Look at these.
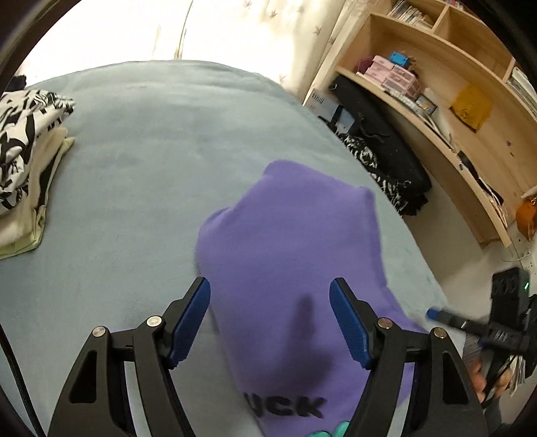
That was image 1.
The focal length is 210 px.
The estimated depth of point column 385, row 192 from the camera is 757 mm.
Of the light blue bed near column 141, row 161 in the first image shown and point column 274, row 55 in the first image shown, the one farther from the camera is point column 274, row 55 in the first image shown.
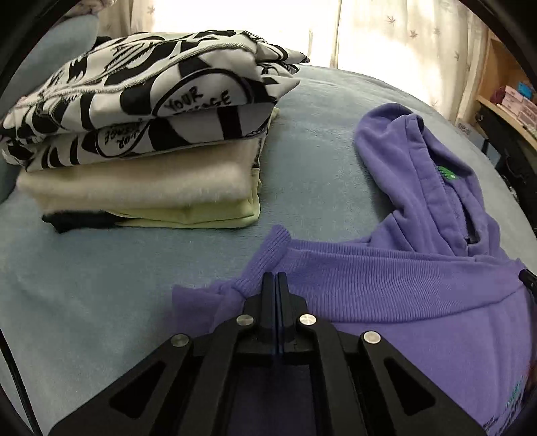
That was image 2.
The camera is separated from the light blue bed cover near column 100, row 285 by 113 mm.
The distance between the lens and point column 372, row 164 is 198 mm.
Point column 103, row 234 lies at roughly 142 mm from the camera.
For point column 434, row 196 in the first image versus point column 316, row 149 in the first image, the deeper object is point column 434, row 196 in the first image.
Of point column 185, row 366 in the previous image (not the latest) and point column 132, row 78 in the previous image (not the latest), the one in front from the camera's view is point column 185, row 366 in the previous image (not the latest).
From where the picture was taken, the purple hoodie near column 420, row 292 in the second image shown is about 111 mm away.
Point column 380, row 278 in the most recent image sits 120 mm from the camera.
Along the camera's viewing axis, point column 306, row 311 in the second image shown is 85 mm out.
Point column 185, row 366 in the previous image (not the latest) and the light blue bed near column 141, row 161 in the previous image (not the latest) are 306 mm apart.
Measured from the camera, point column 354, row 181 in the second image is 197 mm away.
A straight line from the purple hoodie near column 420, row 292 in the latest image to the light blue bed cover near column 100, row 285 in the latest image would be 231 mm long.
